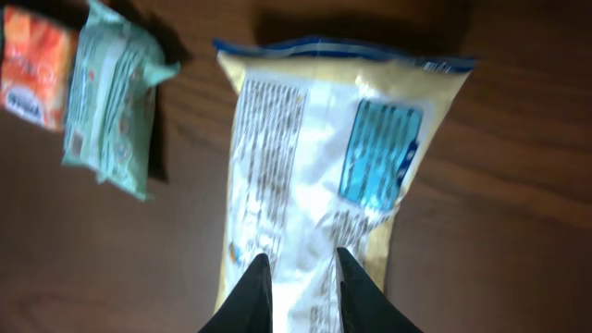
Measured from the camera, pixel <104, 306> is 28.9cm away.
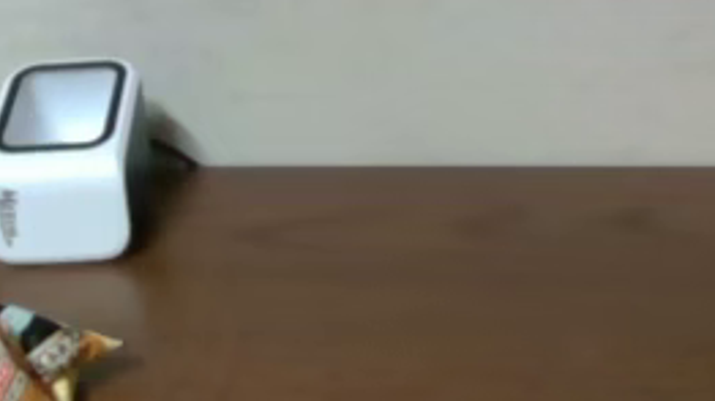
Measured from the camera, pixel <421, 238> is 52.1cm away.
